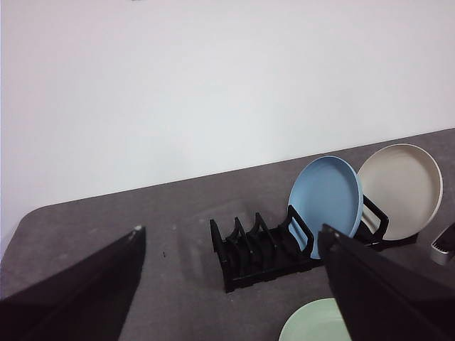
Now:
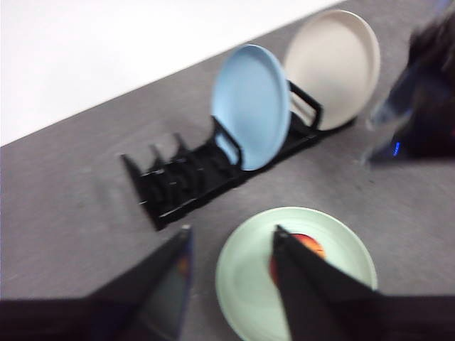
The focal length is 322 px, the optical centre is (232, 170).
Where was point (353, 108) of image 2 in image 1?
[416, 225]
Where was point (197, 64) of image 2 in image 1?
[276, 163]
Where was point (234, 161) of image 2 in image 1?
[301, 248]
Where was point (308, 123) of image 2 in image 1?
[372, 231]
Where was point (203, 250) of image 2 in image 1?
[264, 319]
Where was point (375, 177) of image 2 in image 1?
hidden
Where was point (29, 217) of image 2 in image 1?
hidden
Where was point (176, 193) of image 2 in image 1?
[248, 263]
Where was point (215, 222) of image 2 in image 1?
[278, 297]
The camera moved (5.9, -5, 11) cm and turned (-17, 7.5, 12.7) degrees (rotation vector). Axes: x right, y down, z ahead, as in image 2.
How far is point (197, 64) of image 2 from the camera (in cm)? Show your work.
Match in image 1: (276, 163)
Lens distortion: small
Corrected for the turn = (276, 163) rotated by (17, -7.5, -12.7) degrees = (221, 60)
Shift in x = 221 - 197 = 24 px
Pixels from centre = 221 - 232 = -11 px
Depth = (focal length * move right - pixels from centre * move ahead) / shift = (322 * 5.9 - (-11) * 11) / 24 = (1899.8 - (-121)) / 24 = 2020.8 / 24 = 84.2 cm
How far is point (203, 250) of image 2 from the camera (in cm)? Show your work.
Match in image 1: (264, 319)
Lens distortion: small
Corrected for the turn = (264, 319) rotated by (17, -7.5, -12.7) degrees = (240, 209)
Shift in y = 209 - 250 = -41 px
Pixels from centre = 209 - 170 = 39 px
Depth = (focal length * move down - pixels from centre * move ahead) / shift = (322 * (-5) - 39 * 11) / (-41) = (-1610 - 429) / (-41) = -2039 / (-41) = 49.7 cm
